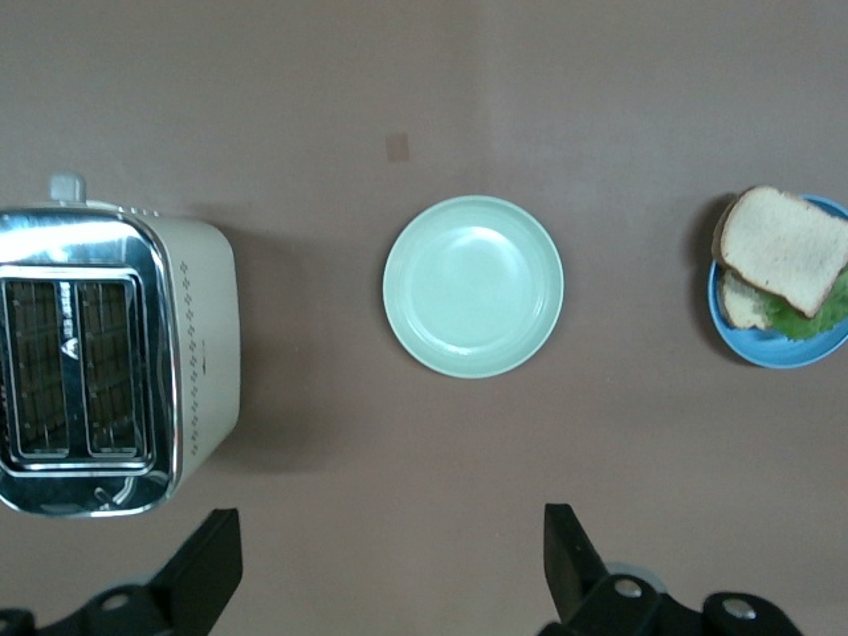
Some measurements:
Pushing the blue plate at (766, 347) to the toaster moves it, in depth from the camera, closer
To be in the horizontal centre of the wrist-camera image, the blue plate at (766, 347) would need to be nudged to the left.
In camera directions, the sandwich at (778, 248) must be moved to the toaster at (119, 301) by 63.2 centimeters left, 6.5 centimeters down and 15.2 centimeters back.
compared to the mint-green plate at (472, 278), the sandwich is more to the right in this shot.
